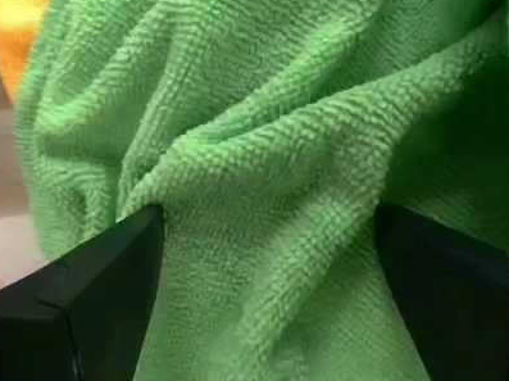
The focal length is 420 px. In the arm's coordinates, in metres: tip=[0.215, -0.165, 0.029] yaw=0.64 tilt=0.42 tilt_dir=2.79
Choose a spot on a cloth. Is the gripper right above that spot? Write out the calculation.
Cloth: pixel (266, 176)
Spot straight below the gripper: (276, 222)
Gap right in the picture ≈ 0.000 m
Gap up in the picture ≈ 0.013 m
Picture right, in the arm's axes = (cos(yaw), sin(yaw)) = (cos(0.64), sin(0.64)) = (0.802, 0.597)
Picture up, in the arm's axes = (-sin(yaw), cos(yaw)) = (-0.597, 0.802)
Move = gap right × picture right + gap up × picture up = 0.000 × (0.802, 0.597) + 0.013 × (-0.597, 0.802) = (-0.008, 0.010) m
Target = tip + move = (0.215, -0.165) + (-0.008, 0.010) = (0.207, -0.155) m
Length of the move = √((-0.008)² + 0.010²) = 0.013 m
Lined up (within 0.02 m)? 0.013 < 0.02, so yes
